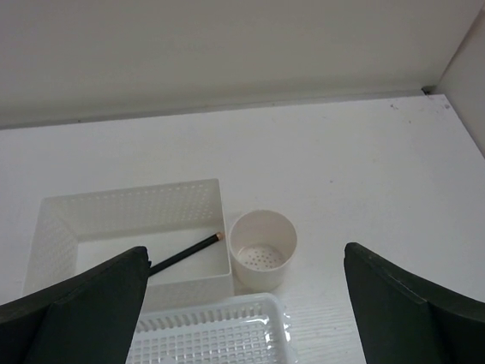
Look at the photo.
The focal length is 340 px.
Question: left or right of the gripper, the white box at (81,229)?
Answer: left

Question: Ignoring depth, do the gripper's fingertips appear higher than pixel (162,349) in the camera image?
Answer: yes

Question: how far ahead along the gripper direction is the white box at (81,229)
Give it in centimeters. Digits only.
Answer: 17.4

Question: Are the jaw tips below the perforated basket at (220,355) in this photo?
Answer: no

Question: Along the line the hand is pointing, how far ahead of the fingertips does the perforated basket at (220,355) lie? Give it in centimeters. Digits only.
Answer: 3.6

